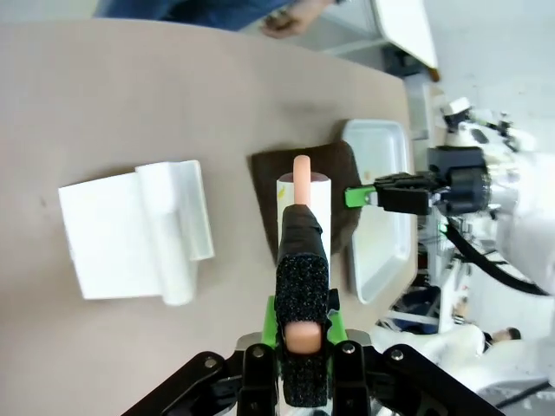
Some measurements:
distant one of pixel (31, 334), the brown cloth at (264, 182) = the brown cloth at (264, 182)
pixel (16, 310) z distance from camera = 0.194 metres
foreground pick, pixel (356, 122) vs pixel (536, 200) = pixel (536, 200)
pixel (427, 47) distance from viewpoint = 1.089 metres
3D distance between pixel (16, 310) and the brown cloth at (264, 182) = 0.318 metres
